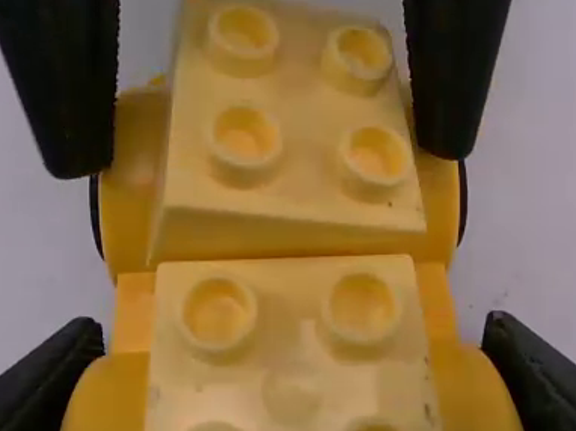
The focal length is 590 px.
The pale yellow block at x=291, y=379 is located 3.1 cm from the end effector's fingertips.
